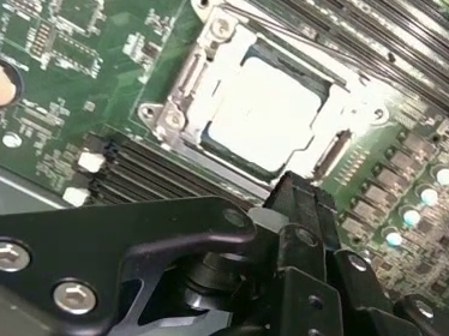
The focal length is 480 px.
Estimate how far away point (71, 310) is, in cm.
7.0
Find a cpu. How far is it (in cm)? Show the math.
Pixel: (261, 115)
Edge pixels: (222, 93), (306, 142)
Size in the image = √((306 - 222)² + (142 - 93)²) = 97 px
Physical size ≈ 4.6 cm
Distance = focal length · physical size / size in the image = 480 · 4.6 / 97 = 22.8 cm
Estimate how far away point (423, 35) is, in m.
0.211
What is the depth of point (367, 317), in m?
0.104
